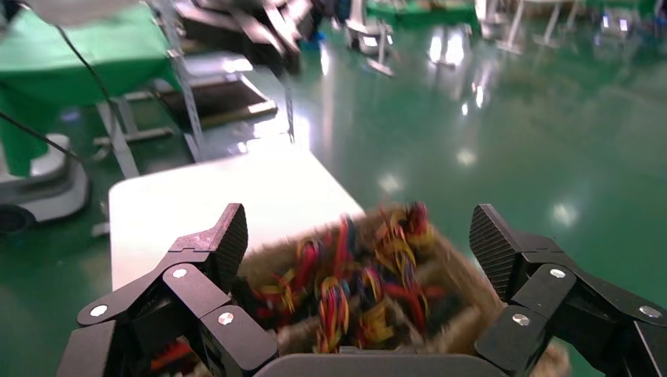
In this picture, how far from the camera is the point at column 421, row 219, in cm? Estimated at 41.5cm.
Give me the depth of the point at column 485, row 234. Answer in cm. Depth: 13.1cm.
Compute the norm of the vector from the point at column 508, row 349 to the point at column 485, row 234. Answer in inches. Looks like 2.7in.
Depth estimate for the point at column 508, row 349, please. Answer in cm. Maybe 6.9cm.
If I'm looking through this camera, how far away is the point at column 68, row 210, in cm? 153.4cm, roughly.
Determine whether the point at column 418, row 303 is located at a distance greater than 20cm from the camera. Yes
